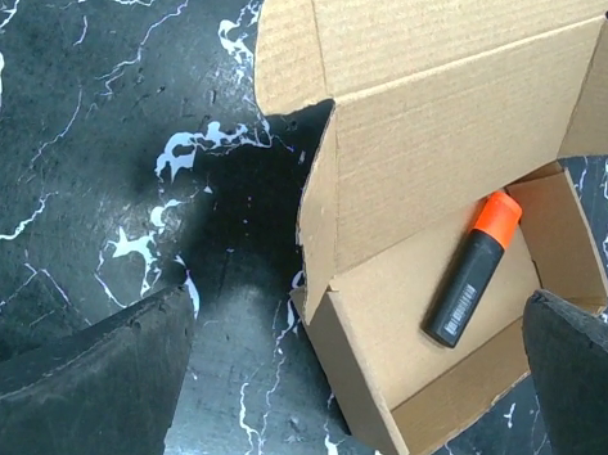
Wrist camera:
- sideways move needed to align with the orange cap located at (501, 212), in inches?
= right: 3.6
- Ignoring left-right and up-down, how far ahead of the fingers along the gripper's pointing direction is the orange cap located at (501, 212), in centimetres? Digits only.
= 15.8
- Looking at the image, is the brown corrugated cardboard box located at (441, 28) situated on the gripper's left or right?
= right
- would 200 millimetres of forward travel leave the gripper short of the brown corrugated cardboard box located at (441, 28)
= no
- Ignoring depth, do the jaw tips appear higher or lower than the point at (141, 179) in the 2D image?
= lower
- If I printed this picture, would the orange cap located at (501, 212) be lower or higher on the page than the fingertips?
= higher
